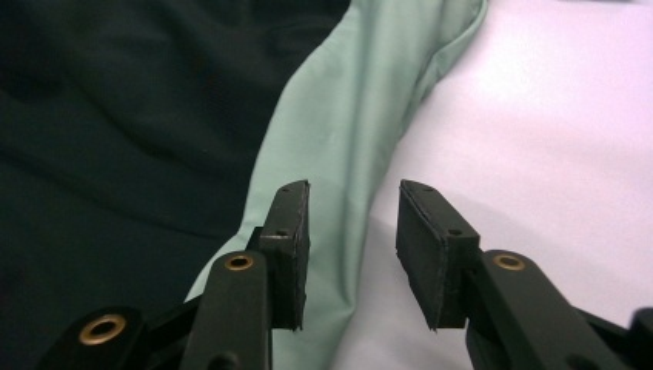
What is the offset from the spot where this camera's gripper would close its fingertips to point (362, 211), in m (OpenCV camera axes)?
(0.004, 0.003, 0.001)

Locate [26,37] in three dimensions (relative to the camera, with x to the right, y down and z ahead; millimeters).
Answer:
(-174, -85, 194)

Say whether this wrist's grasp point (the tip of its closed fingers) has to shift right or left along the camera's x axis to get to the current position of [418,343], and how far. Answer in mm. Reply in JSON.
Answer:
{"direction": "right", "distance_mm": 22}

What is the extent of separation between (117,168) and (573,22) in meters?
0.23

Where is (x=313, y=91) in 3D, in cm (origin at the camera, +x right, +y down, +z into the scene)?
(-0.6, -4.5, 16.3)

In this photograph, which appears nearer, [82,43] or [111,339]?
[111,339]

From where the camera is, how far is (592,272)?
11.3 cm

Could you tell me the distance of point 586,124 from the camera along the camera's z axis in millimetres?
135

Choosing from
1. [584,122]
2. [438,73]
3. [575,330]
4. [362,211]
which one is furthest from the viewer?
[438,73]

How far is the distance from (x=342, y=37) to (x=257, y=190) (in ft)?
0.30

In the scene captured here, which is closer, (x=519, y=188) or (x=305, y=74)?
(x=519, y=188)

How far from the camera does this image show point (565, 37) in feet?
0.52

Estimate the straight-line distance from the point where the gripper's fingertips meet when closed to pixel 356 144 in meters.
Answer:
0.03

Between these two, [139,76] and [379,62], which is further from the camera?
[139,76]

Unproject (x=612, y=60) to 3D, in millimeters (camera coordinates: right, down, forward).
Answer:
(129, -55, 149)

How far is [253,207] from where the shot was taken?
13.6 centimetres

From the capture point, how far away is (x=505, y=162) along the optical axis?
0.13 m

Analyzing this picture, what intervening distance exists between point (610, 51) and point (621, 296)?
112 mm

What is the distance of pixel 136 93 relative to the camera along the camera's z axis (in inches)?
7.00

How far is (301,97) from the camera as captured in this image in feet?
0.53

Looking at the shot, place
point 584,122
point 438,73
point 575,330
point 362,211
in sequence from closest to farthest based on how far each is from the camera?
1. point 575,330
2. point 362,211
3. point 584,122
4. point 438,73

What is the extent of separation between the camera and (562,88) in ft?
0.47

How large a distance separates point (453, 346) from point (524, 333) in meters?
0.07

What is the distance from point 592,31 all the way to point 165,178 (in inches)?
8.44

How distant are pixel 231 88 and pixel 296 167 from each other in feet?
0.21

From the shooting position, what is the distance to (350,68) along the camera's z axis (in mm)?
164

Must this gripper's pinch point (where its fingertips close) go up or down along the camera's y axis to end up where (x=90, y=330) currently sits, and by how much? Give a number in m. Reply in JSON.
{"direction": "down", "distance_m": 0.018}
